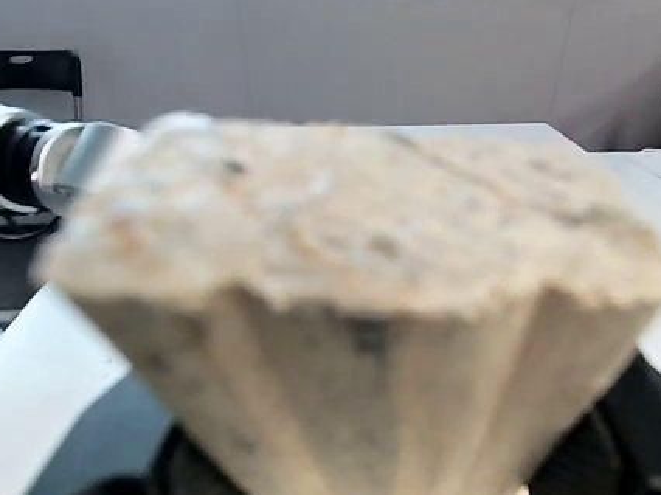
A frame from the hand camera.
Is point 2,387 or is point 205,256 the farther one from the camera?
Point 2,387, I'd say.
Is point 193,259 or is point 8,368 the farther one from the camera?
Point 8,368, I'd say.
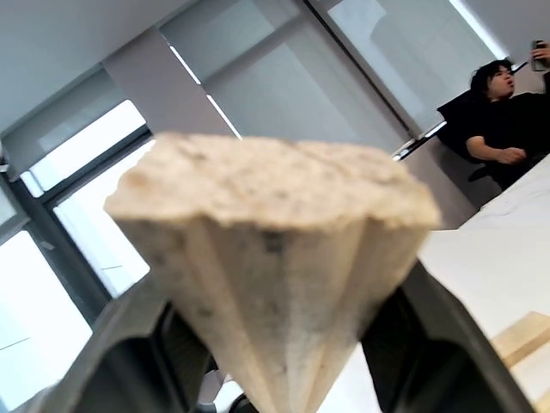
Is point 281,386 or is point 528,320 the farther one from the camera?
Point 528,320, I'd say.
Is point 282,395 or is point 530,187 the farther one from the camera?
Point 530,187, I'd say.
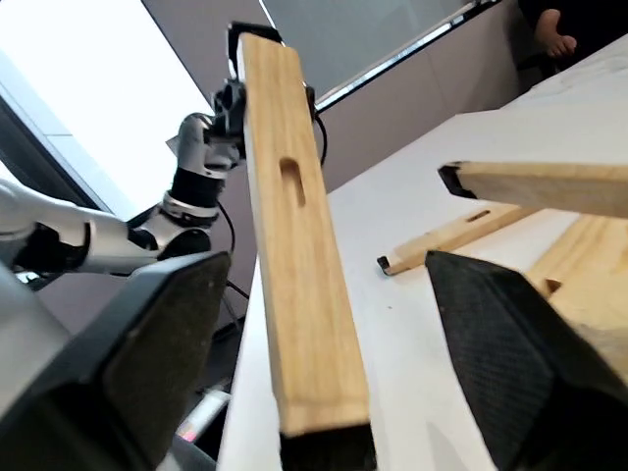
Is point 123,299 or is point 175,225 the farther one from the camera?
Point 175,225, I'd say.
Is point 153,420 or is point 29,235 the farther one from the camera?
Point 29,235, I'd say.
